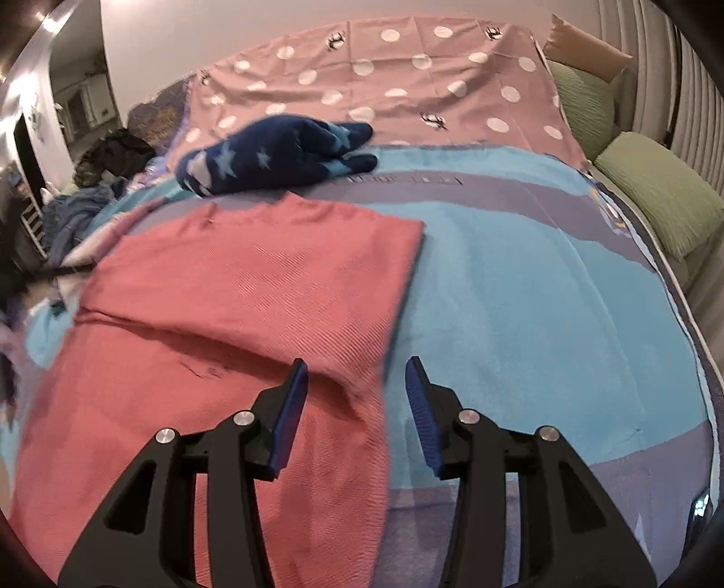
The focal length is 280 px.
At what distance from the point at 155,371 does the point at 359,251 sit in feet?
0.592

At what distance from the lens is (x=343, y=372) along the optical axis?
0.135m

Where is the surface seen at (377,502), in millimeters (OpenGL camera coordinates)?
(8, -93, -99)

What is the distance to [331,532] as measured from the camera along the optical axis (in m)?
0.090

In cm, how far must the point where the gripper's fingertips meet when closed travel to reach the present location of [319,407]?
3.1

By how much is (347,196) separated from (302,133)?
0.102 metres

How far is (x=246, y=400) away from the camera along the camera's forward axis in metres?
0.141

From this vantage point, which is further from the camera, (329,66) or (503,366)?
(329,66)

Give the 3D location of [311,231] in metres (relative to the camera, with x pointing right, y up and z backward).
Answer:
(-0.041, 0.056, -0.240)

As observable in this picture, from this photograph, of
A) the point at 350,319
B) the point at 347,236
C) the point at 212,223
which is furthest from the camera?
the point at 212,223

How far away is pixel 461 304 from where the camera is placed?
177mm

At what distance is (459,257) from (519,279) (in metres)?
0.052

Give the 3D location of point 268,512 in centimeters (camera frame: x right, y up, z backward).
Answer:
(-4.3, -10.3, -9.7)

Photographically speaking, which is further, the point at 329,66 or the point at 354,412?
the point at 329,66

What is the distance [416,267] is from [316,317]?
8.6 centimetres

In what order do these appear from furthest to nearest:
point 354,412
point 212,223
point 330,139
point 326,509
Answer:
point 330,139 > point 212,223 > point 354,412 > point 326,509

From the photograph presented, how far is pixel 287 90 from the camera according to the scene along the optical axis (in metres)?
0.759

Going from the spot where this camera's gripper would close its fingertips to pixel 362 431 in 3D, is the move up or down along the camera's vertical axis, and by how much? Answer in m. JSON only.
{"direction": "down", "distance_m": 0.029}

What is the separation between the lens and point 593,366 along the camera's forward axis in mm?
134

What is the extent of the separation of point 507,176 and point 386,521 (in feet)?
1.577

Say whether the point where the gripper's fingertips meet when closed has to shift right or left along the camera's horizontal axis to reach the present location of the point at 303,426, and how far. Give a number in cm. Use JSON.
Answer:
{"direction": "left", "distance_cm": 2.9}

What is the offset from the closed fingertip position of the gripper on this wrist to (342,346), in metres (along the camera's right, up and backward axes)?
(-0.009, 0.009, -0.015)

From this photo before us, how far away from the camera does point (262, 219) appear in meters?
0.268

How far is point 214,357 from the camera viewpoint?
0.164 m

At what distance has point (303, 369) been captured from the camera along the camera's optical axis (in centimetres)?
10.9

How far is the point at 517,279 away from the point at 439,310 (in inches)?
2.95

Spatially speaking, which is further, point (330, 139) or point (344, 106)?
point (344, 106)
